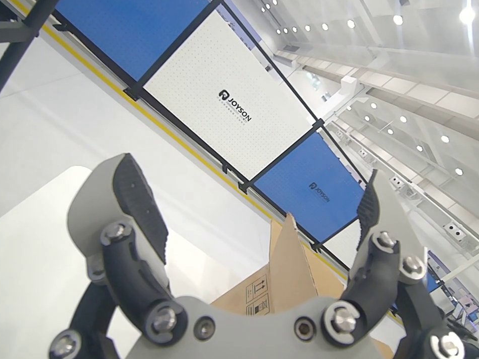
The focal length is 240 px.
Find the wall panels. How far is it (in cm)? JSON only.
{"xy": [199, 66], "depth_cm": 209.5}
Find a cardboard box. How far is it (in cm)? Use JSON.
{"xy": [254, 295], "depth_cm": 39.7}
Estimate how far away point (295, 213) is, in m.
3.068
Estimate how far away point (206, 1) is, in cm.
187.1
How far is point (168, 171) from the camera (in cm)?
182.2
